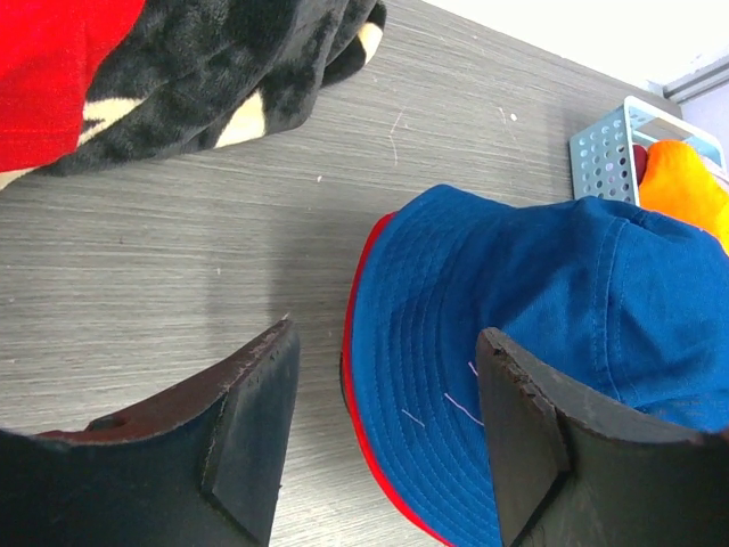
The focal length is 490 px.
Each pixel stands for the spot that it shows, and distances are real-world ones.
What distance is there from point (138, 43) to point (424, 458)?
0.748ft

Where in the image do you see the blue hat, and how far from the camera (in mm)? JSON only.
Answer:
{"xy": [582, 331], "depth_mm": 202}

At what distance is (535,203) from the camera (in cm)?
53.0

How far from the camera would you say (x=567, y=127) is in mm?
584

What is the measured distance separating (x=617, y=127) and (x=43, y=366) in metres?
0.550

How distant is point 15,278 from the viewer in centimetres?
29.2

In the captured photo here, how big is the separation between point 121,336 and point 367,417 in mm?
165

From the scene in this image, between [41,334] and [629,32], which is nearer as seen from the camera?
[41,334]

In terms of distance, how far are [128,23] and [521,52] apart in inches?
19.90

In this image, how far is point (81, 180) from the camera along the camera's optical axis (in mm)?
318

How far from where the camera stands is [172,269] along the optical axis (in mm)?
335

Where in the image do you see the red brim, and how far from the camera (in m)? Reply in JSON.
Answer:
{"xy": [347, 362], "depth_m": 0.266}

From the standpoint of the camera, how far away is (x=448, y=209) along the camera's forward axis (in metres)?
0.278

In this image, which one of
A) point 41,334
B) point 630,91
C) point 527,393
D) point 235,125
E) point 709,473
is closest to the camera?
point 709,473

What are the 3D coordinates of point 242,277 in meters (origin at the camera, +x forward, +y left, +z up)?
(0.357, 0.087, -0.003)

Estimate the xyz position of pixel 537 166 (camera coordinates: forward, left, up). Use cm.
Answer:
(54.2, -19.4, 11.9)

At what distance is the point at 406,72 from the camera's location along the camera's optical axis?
1.543ft

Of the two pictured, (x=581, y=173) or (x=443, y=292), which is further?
(x=581, y=173)

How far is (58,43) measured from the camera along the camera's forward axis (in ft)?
0.529
